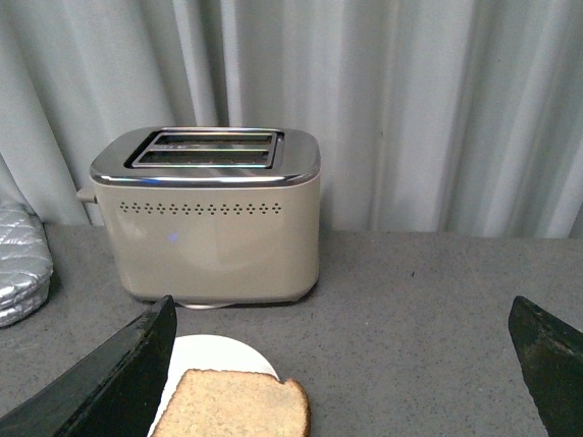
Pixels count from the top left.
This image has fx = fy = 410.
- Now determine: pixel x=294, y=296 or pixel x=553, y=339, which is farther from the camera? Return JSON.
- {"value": "pixel x=294, y=296"}
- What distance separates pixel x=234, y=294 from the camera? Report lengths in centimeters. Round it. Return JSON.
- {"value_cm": 49}
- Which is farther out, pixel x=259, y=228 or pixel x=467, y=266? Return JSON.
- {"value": "pixel x=467, y=266"}
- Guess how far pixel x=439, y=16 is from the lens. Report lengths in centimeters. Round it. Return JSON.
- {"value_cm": 50}
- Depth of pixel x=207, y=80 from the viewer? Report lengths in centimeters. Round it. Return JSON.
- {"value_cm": 57}
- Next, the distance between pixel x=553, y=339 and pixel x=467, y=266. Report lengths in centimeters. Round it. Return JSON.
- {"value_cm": 53}
